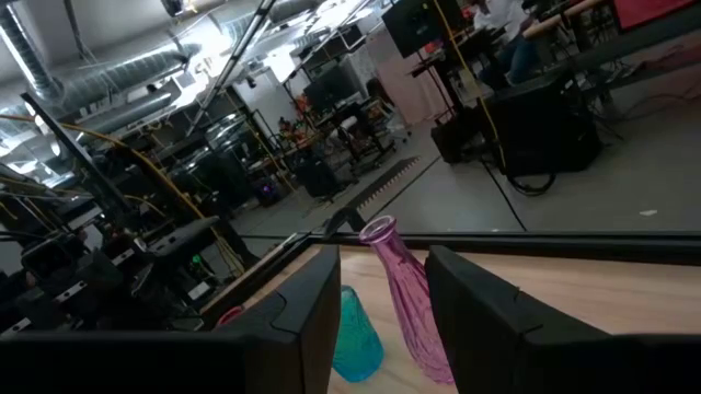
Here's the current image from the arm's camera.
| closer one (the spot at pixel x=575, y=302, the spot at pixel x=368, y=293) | The spot at pixel x=575, y=302. |
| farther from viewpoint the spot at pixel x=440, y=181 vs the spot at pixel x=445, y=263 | The spot at pixel x=440, y=181. |
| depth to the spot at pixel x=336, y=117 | 4.744 meters. |
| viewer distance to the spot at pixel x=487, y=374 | 0.069 meters. |
